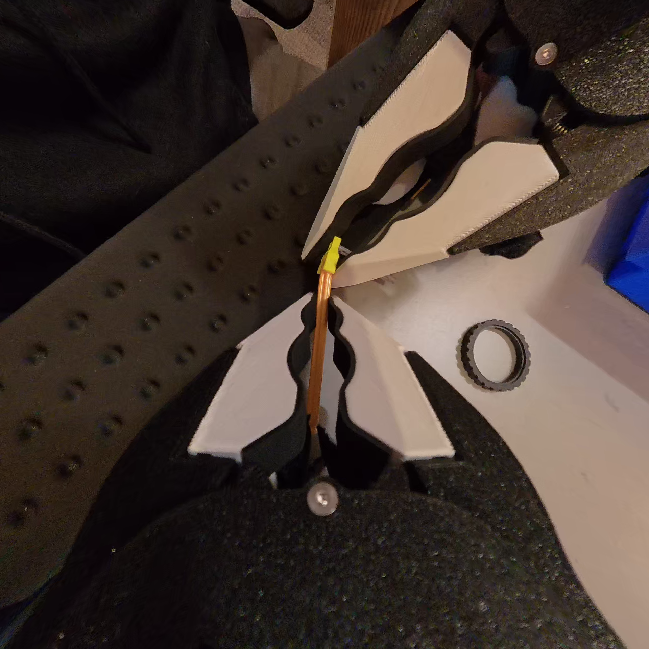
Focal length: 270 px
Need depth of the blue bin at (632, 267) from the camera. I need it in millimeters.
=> I'd estimate 183 mm.
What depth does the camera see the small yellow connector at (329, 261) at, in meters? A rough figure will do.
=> 0.13 m from the camera.
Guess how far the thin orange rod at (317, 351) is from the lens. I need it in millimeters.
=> About 133 mm from the camera.
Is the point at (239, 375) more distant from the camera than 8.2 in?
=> nope
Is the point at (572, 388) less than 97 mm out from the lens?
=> nope
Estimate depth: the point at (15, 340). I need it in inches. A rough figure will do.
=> Maybe 5 in.
